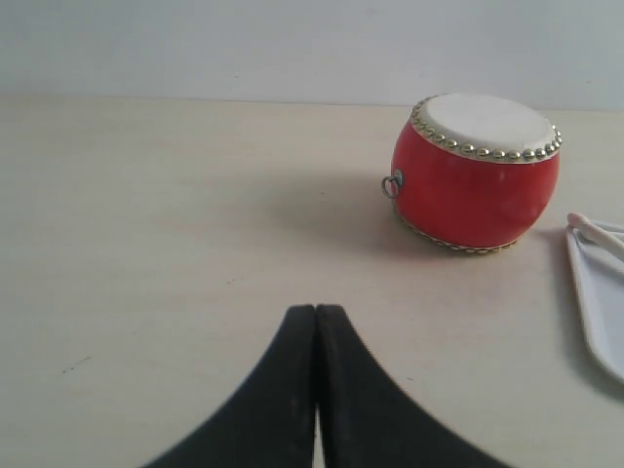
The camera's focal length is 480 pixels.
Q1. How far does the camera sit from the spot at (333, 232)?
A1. Roughly 43.4 centimetres from the viewpoint.

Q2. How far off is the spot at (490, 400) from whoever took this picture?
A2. That's 30.5 centimetres.

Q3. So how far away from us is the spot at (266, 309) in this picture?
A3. About 35.3 centimetres from the camera.

